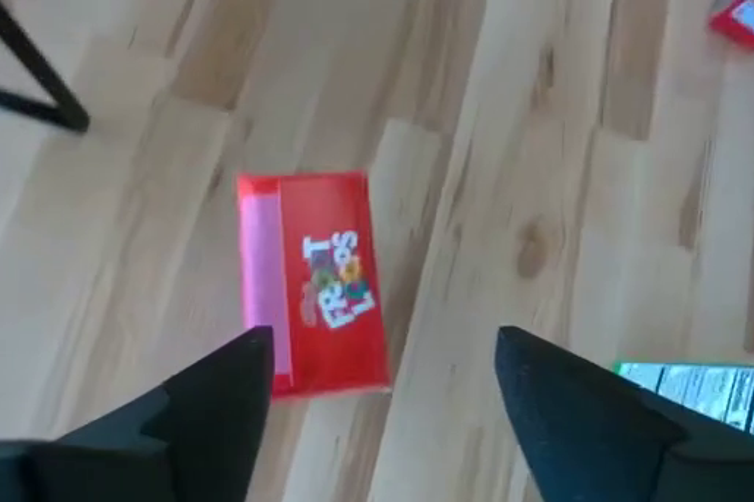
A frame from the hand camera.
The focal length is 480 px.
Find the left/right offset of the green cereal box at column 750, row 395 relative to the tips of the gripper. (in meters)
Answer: From here, 0.161 m to the right.
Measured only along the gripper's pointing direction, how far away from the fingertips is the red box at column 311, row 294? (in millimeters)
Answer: Around 38 mm to go.
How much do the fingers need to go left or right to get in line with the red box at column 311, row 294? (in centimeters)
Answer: From here, 2.2 cm to the left.
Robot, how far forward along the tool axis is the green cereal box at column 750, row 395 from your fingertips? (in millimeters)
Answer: 74 mm in the pointing direction.
